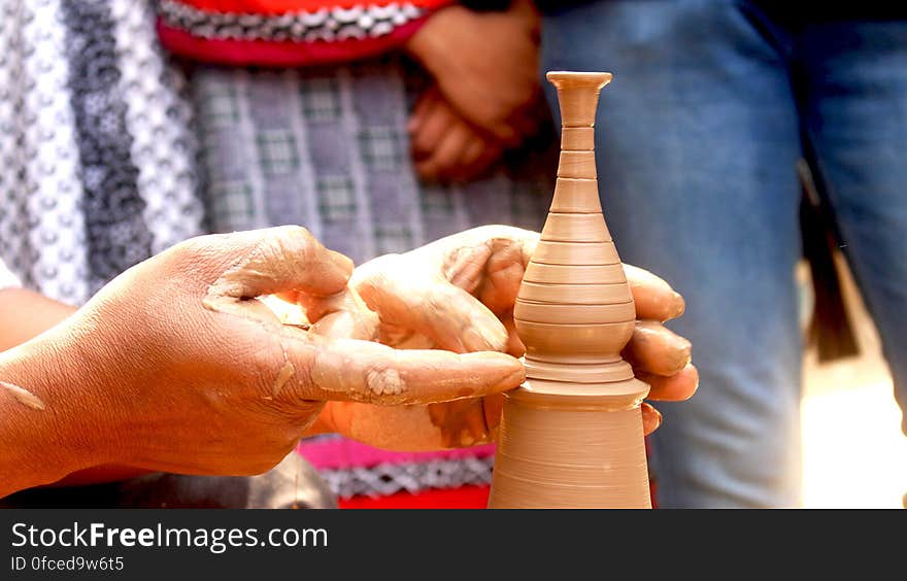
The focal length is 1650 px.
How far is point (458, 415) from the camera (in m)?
0.70
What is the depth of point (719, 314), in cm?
80.7
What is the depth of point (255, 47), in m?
0.93
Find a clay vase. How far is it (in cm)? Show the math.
Position in the image: (575, 344)
Endpoints: (569, 505), (581, 72)
Size in the image = √((581 − 569)² + (505 − 72)²) = 433 px
Real size ≈ 16.5 cm
Depth = focal length × real size ÷ size in the image = 1650 × 16.5 ÷ 433 = 62.9 cm
